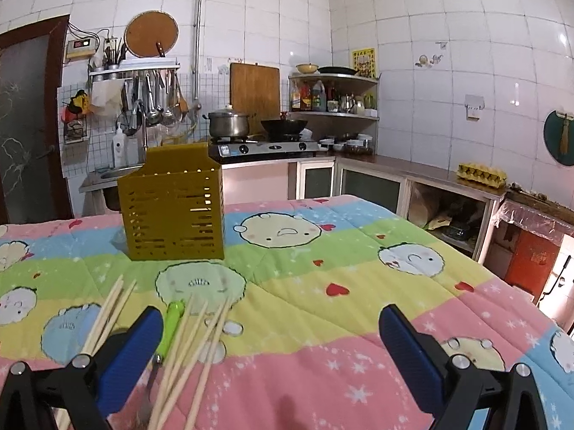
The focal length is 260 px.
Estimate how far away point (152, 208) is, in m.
0.34
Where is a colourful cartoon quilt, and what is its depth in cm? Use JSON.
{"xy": [311, 291], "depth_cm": 29.5}
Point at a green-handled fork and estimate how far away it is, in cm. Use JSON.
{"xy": [169, 329], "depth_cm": 23.3}
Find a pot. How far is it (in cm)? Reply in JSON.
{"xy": [228, 123], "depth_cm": 140.6}
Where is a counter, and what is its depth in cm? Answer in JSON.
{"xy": [439, 176], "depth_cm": 122.8}
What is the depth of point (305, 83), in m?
1.95
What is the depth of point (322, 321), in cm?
25.0
